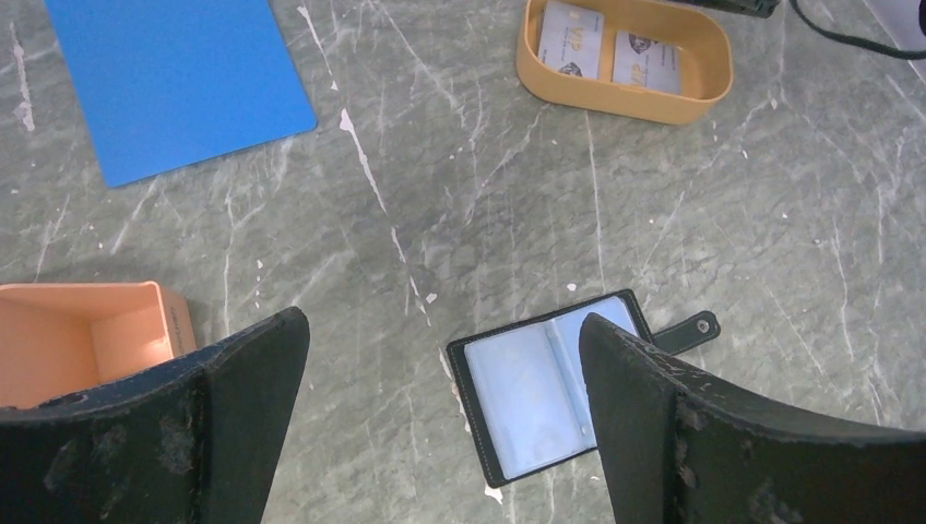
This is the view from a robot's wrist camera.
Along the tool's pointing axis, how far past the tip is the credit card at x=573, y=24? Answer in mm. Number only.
353
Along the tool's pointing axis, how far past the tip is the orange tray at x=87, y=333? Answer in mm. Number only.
77
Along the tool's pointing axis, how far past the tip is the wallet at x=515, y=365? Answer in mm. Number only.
77
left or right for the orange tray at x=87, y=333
left
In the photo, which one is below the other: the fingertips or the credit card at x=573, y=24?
the fingertips
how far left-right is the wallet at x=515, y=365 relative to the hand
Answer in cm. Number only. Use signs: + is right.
4.4
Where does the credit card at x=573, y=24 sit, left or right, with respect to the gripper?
right
